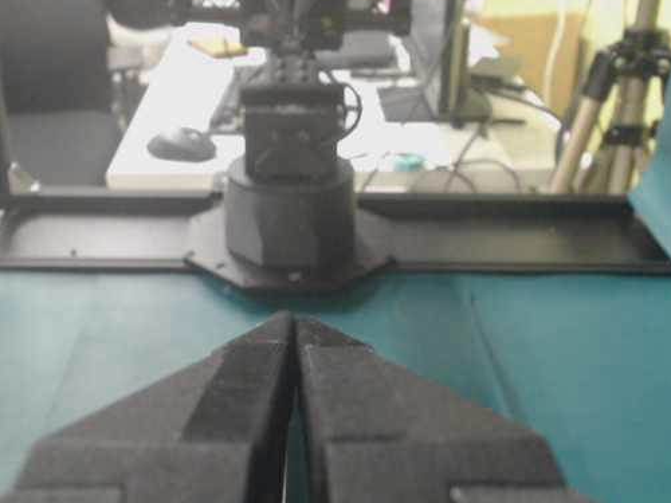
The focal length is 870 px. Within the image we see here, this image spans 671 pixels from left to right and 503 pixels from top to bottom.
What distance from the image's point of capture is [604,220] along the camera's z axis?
0.827 m

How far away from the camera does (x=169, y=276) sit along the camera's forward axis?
712mm

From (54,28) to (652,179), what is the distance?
1.130 meters

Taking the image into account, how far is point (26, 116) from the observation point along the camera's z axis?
1584 millimetres

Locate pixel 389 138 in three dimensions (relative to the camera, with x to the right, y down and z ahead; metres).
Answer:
(0.079, -0.164, 1.285)

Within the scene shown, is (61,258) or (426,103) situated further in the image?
(426,103)

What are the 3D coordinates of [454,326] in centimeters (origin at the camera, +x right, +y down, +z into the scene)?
(8.7, 5.5, 64.3)

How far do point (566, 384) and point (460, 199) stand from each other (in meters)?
0.284

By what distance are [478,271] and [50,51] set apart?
1.110 meters

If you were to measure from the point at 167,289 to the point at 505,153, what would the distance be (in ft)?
2.301

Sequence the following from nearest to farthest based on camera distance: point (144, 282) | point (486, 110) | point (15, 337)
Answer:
point (15, 337), point (144, 282), point (486, 110)

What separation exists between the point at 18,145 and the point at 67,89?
0.658 feet

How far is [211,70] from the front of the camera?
158.3 centimetres

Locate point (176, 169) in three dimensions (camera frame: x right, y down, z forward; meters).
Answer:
(-0.208, -0.107, 1.141)

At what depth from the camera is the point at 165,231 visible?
2.592 feet

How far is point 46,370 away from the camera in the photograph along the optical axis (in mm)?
585

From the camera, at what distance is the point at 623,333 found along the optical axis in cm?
64.6

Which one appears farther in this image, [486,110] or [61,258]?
[486,110]

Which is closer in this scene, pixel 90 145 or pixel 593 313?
pixel 593 313

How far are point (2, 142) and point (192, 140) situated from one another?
0.429 meters

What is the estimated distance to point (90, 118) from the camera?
5.192ft

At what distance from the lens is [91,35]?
61.84 inches

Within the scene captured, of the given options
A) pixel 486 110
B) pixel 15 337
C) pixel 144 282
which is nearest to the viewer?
pixel 15 337
